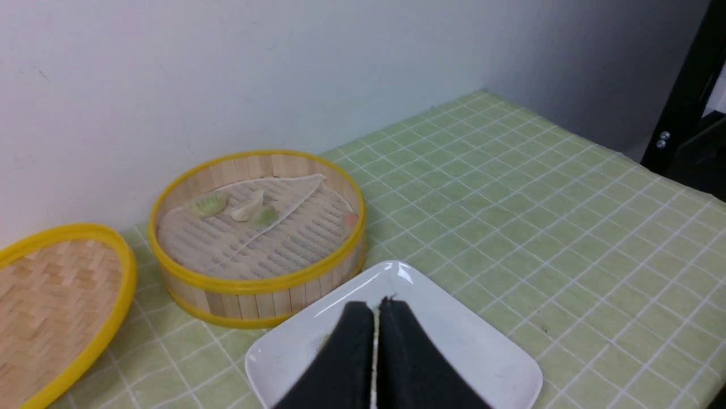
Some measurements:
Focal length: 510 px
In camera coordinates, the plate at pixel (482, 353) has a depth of 22 in.
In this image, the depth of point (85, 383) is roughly 21 in.
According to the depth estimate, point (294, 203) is 28 in from the camera.
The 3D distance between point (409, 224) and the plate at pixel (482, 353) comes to 9 in.
